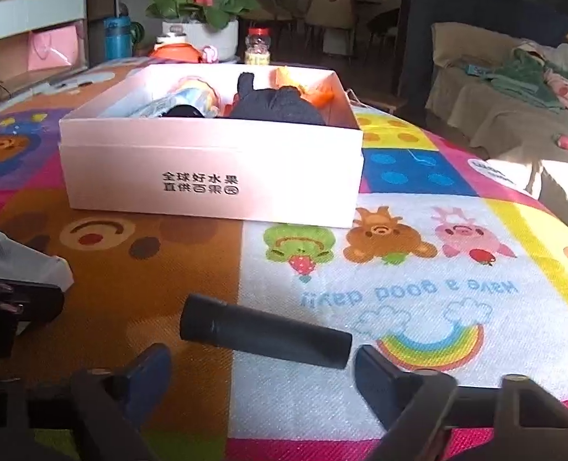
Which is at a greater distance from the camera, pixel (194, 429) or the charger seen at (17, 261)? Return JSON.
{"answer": "charger seen at (17, 261)"}

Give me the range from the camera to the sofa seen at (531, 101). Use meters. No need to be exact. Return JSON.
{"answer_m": 1.14}

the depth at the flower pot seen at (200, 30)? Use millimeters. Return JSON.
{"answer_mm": 1146}

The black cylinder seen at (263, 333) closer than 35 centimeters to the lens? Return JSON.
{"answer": true}

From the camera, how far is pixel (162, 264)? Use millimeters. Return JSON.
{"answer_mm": 225}

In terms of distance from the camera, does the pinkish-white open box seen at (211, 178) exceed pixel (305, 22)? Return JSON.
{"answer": false}

